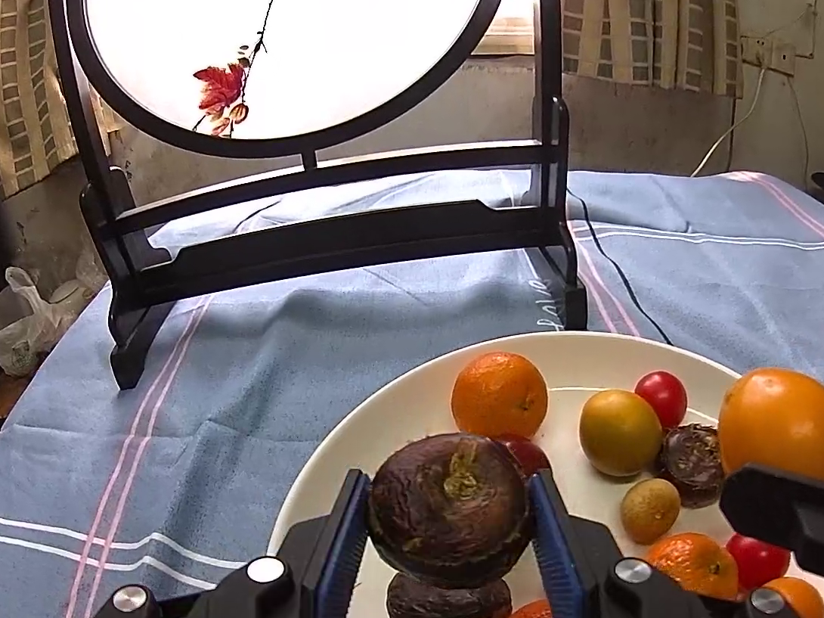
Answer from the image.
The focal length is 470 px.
Vertical direction in the photo, the orange fruit at <497, 398> to the dark brown wrinkled fruit at <451, 520>: down.
In terms of distance from the viewer, the dark brown wrinkled fruit at <451, 520> is, compared with the orange fruit at <497, 398>, closer.
